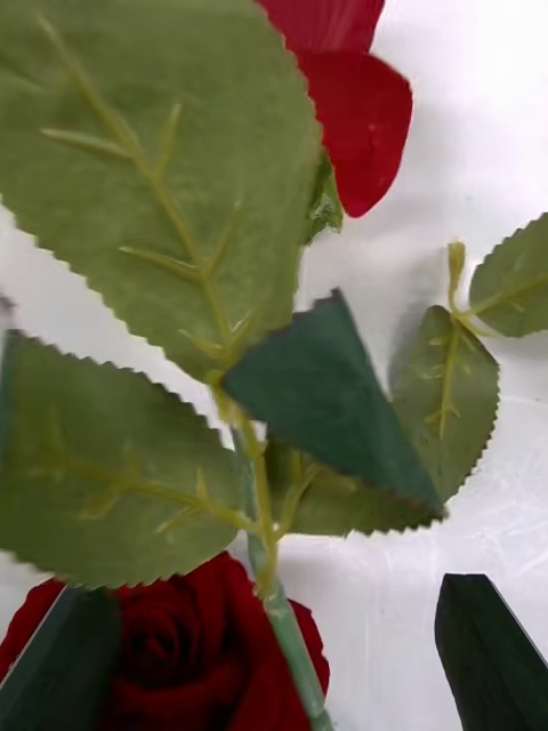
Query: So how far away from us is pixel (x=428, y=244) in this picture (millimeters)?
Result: 131 mm
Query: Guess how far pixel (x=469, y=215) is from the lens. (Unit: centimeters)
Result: 13.0 cm
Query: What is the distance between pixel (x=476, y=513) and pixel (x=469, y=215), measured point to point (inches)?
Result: 3.7 in
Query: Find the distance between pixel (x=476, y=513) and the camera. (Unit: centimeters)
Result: 14.6 cm
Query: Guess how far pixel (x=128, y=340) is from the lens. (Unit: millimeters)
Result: 133 mm
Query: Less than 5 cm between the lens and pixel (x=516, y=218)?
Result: No
